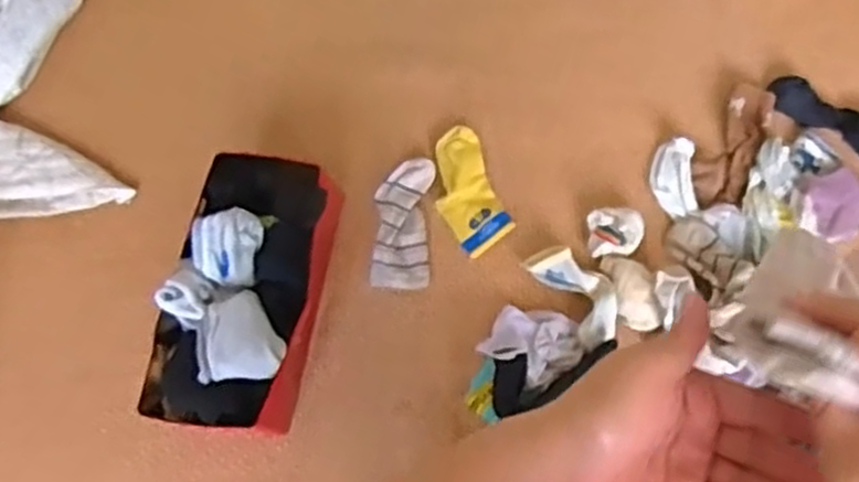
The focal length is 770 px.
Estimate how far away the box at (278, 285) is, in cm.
82.6
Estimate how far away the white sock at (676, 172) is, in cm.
91.8
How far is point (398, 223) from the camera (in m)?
0.904
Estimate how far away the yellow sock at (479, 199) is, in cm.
92.6
